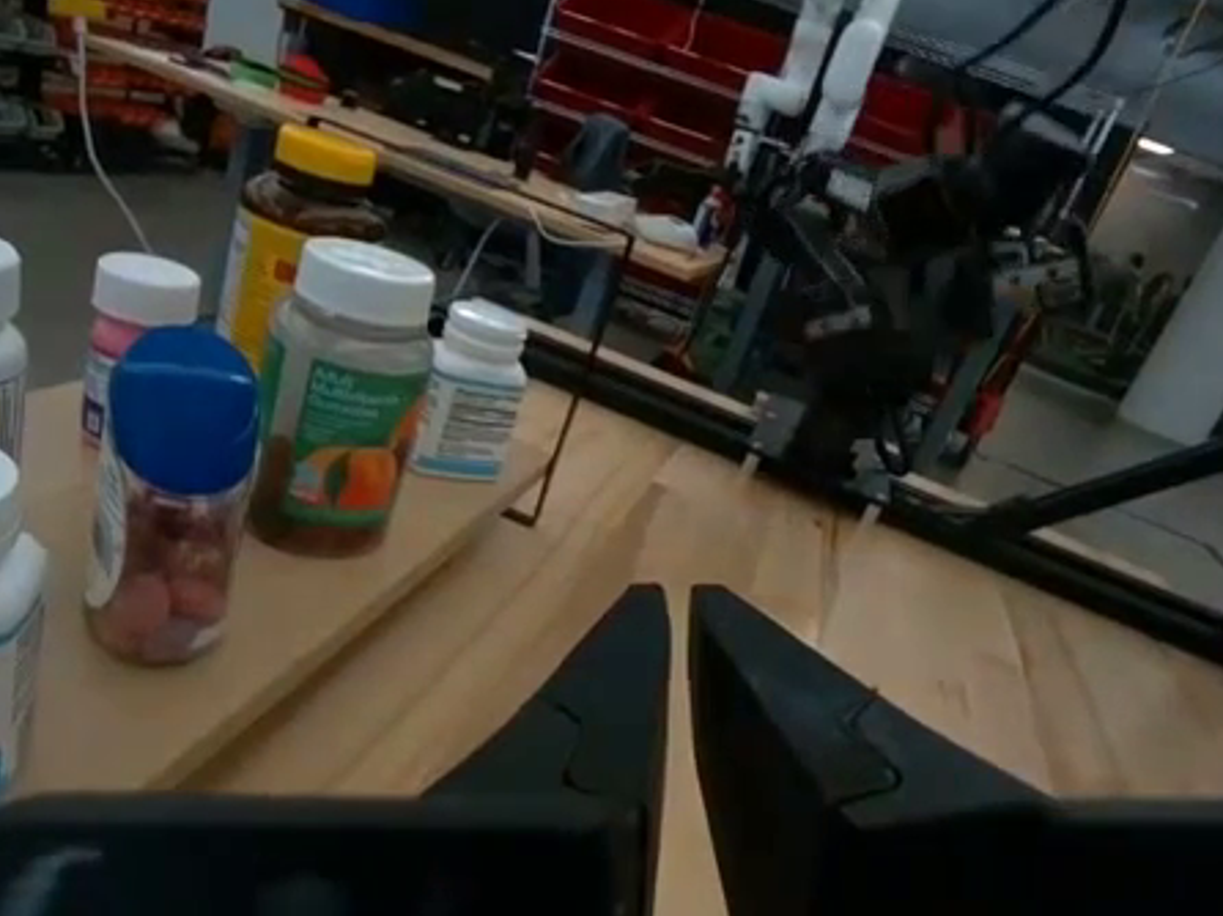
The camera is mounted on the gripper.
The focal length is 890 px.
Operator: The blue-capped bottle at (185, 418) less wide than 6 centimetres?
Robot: Yes
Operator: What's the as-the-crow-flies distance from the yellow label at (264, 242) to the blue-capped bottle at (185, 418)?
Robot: 21.1 centimetres
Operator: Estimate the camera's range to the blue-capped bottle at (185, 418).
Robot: 24.6 centimetres
